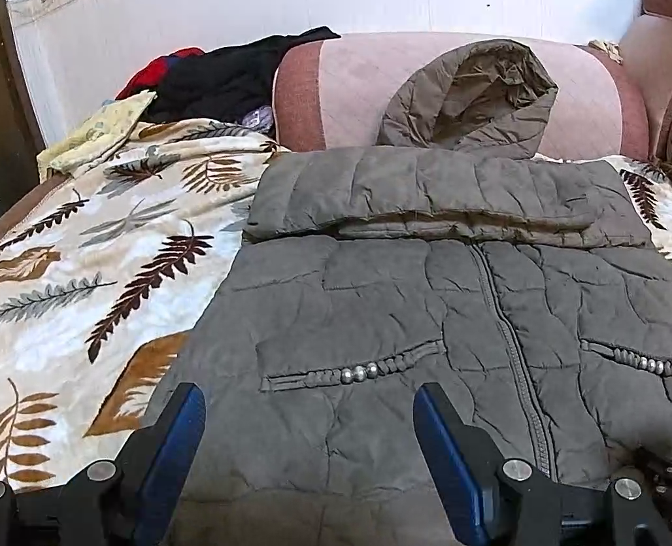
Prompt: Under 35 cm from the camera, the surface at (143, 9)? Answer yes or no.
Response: no

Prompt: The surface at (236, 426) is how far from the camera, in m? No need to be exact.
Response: 0.25 m

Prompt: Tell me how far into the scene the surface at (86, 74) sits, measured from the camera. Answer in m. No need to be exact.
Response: 0.95 m

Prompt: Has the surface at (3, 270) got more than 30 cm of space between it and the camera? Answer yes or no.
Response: yes

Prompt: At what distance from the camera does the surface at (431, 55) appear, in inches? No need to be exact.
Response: 27 in

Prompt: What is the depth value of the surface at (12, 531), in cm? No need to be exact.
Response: 5 cm

